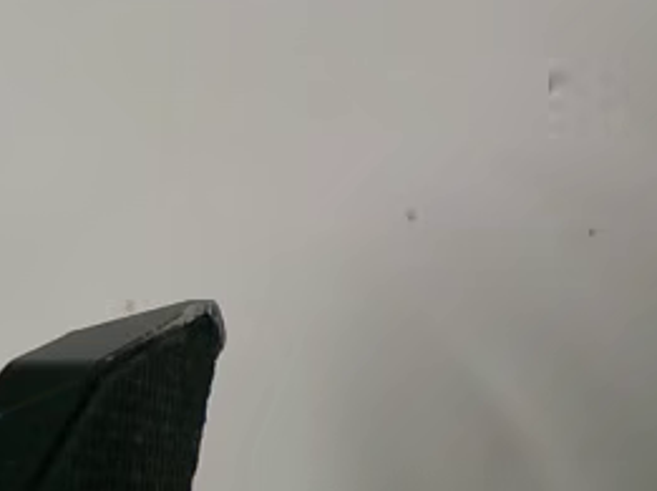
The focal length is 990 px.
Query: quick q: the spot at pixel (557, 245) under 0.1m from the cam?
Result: No
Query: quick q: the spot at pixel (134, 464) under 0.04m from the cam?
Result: No
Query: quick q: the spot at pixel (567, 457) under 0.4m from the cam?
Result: Yes
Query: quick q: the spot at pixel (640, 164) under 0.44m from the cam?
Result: Yes
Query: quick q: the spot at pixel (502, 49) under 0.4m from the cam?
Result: Yes
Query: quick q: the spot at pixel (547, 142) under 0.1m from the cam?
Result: No
